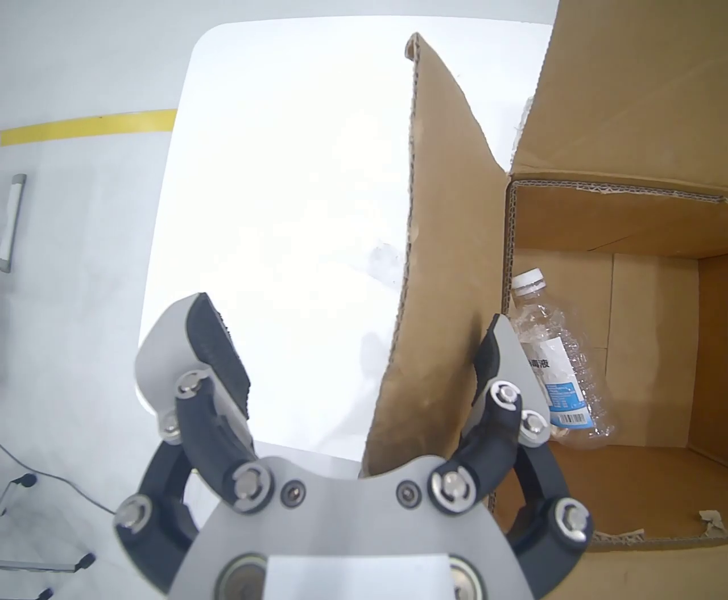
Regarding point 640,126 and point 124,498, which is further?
point 124,498

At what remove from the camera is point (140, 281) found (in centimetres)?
107.0

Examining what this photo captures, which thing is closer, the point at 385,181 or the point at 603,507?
the point at 603,507

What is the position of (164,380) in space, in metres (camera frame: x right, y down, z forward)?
(-0.060, 0.025, 0.084)

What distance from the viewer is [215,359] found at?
9.5 centimetres

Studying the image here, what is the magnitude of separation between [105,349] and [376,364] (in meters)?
1.297

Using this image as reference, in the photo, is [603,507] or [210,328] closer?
[210,328]

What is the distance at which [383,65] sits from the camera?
346 mm

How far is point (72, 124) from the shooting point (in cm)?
114.9

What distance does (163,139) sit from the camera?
3.557 ft

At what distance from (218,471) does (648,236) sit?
36.3cm

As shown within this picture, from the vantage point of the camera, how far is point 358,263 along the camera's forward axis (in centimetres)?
34.1

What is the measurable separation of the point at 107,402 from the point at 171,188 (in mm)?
1162

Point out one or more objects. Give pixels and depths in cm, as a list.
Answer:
- large brown cardboard box (625,85): 12.4 cm
- white rounded-corner table (273,170): 36.0 cm
- blue-and-white label (546,363): 25.6 cm

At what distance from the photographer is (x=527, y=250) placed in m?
0.311

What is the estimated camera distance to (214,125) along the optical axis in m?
0.373

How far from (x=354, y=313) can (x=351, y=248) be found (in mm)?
83

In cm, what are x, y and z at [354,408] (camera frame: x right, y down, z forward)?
(0.0, 13.1, 33.6)
